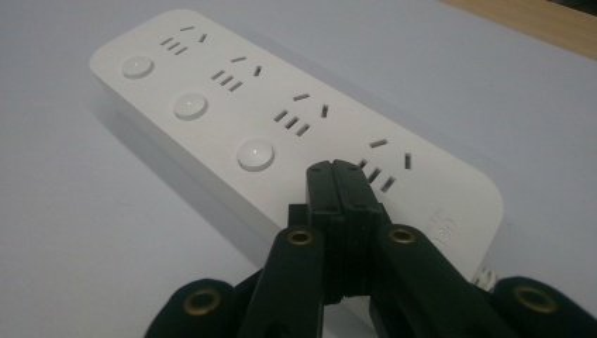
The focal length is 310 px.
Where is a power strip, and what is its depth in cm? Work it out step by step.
Pixel: (245, 119)
Endpoints: (251, 224), (328, 86)
Size in pixels = sqrt((328 - 251)**2 + (224 - 86)**2) = 158 px
Physical size ~ 7.1 cm
Distance from the camera = focal length * physical size / size in pixels = 310 * 7.1 / 158 = 13.9 cm
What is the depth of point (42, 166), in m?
0.160
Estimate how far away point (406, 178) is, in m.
0.115
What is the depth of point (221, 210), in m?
0.145
